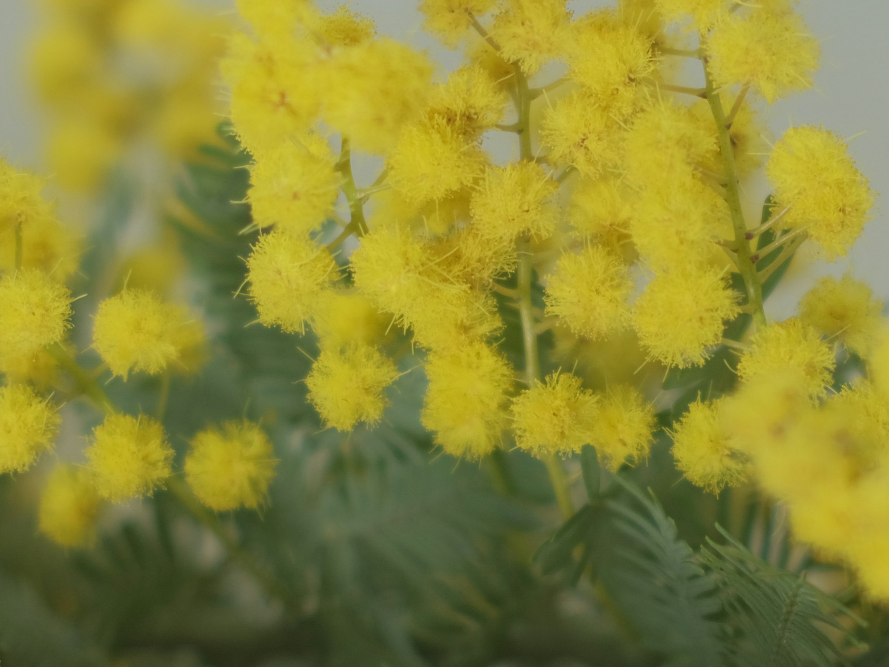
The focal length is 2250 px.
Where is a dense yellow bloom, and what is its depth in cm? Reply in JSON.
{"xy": [580, 166], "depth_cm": 14.9}
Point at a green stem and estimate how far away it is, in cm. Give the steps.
Pixel: (525, 301)
Edges: (521, 74), (564, 516)
Size in the image = √((564 − 521)² + (516 − 74)²) = 444 px
Real size ≈ 3.1 cm
Distance from the camera = focal length × real size / size in the image = 2250 × 3.1 / 444 = 15.7 cm
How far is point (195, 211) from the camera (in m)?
0.195
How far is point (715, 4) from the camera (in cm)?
14.5
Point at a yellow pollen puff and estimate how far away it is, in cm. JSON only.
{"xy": [821, 187], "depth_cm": 14.6}
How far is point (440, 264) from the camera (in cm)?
15.2
